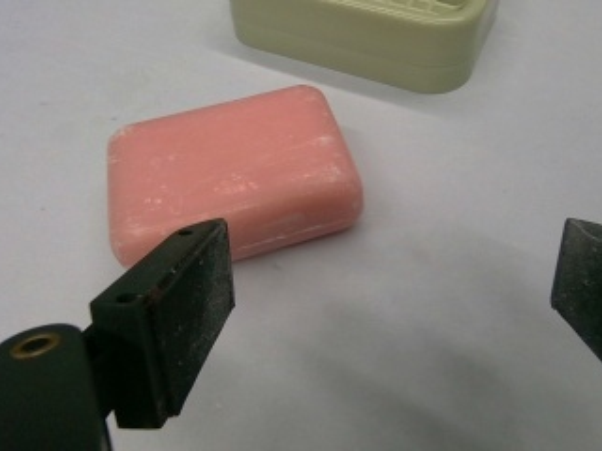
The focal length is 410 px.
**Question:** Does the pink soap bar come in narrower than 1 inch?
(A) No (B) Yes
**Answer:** A

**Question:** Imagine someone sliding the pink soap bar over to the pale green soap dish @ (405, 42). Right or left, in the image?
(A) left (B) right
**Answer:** B

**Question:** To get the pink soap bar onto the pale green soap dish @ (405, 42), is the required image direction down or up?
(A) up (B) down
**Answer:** A

